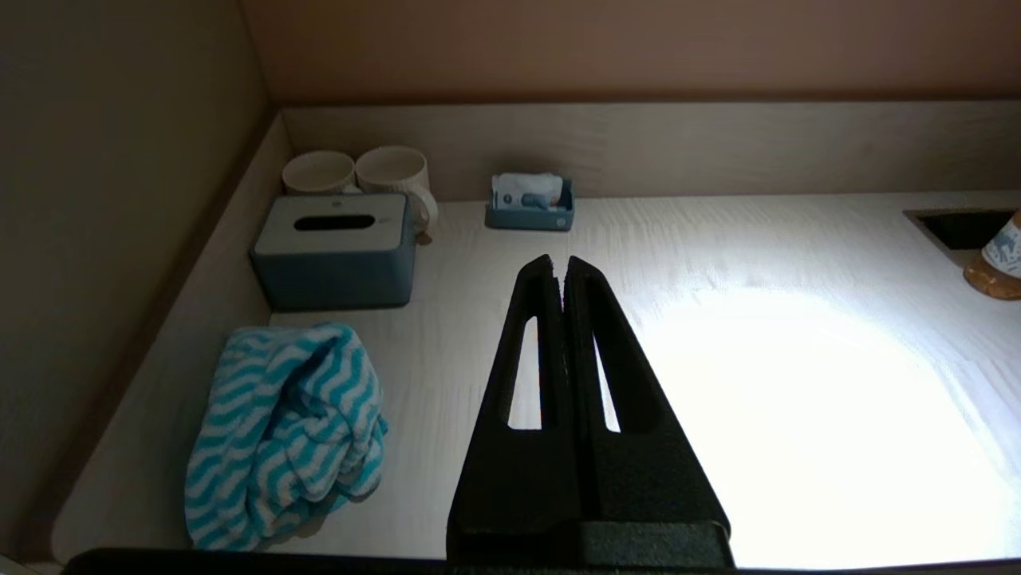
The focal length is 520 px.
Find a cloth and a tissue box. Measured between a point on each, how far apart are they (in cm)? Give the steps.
Cloth: at (285, 460), depth ≈ 39.0 cm
Tissue box: at (335, 246), depth ≈ 54.2 cm
Gap across the image ≈ 17.6 cm
Depth gap = 54.2 − 39.0 = 15.2 cm
Distance = √(gap across the image² + depth gap²) = √(17.6² + 15.2²) = 23.3 cm
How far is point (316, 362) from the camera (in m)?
0.41
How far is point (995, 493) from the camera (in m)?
0.48
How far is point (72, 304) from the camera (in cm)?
32.6
